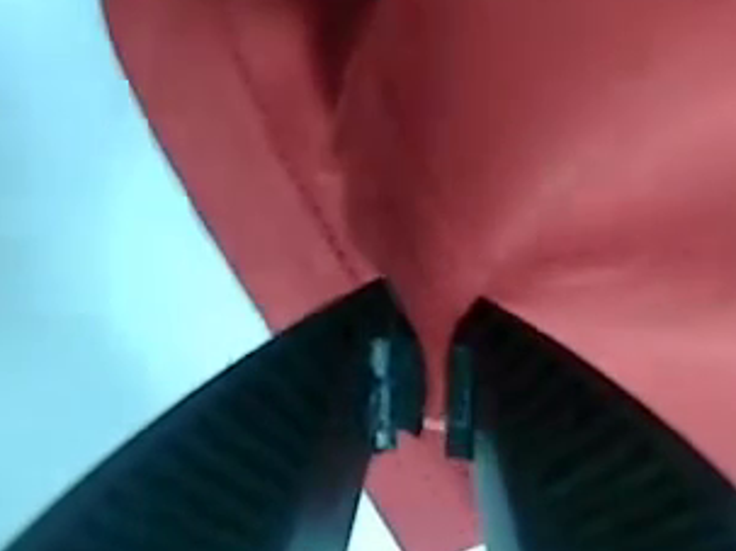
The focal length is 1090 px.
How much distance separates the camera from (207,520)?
0.316ft

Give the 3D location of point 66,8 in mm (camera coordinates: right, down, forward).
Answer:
(-42, -38, 157)

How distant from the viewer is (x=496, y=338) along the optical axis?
0.419ft

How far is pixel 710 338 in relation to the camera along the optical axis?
165 millimetres

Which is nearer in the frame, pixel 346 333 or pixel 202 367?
pixel 346 333

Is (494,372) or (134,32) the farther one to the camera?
(134,32)

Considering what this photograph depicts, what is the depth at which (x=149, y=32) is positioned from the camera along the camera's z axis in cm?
15.7

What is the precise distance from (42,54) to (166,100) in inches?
0.72

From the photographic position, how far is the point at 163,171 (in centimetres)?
16.7

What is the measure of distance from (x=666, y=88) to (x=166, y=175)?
7.5 cm

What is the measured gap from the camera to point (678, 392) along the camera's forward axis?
172 mm

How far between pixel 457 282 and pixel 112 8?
62 millimetres

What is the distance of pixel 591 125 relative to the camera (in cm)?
14.0

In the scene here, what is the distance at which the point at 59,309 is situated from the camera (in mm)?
178

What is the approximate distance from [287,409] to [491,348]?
0.086 feet

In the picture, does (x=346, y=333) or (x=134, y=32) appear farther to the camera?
(x=134, y=32)

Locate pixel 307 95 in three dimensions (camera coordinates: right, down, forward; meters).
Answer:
(-0.009, -0.025, 0.154)
